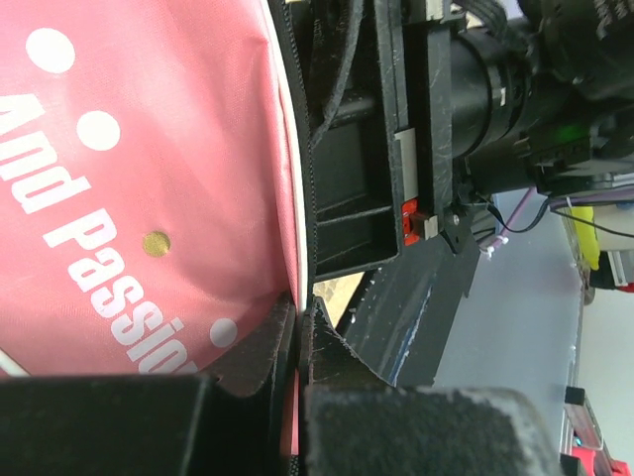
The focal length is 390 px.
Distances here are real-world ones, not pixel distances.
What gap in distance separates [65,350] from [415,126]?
0.454 feet

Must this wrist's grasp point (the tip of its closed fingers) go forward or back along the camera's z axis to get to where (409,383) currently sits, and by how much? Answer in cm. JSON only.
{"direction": "forward", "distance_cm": 14.4}

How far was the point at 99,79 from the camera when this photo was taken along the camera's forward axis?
113mm

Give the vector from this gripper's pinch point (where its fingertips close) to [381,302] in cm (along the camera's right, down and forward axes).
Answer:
(5.0, 2.0, 13.1)

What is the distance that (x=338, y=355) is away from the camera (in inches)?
3.49

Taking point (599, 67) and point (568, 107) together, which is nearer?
point (599, 67)

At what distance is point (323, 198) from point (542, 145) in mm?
144

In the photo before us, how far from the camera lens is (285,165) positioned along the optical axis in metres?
0.117

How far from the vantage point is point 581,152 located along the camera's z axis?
199 millimetres

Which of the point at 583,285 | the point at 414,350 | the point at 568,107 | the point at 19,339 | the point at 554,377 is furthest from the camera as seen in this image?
the point at 583,285

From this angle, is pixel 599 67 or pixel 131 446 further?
pixel 599 67

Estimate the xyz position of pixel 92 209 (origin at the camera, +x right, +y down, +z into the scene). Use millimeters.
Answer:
(-71, -10, 118)

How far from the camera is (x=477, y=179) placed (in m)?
0.377

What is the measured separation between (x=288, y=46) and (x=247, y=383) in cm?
9.4

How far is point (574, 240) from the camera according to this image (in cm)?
79.3

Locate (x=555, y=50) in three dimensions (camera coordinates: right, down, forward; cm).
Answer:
(9.3, -7.7, 15.3)

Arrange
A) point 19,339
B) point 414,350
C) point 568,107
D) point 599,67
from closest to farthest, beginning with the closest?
1. point 19,339
2. point 599,67
3. point 568,107
4. point 414,350

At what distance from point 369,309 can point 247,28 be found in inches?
7.87

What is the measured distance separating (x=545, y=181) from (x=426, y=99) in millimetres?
258

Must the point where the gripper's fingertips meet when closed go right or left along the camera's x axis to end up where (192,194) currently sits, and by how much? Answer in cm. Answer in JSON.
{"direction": "left", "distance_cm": 3.4}

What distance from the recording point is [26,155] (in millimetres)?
110

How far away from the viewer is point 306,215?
123 mm

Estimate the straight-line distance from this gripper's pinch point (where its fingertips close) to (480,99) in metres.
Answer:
0.110

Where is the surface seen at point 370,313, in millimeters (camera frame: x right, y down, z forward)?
(33, 50, 268)

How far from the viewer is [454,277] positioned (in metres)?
0.366

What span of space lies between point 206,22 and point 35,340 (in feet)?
0.349
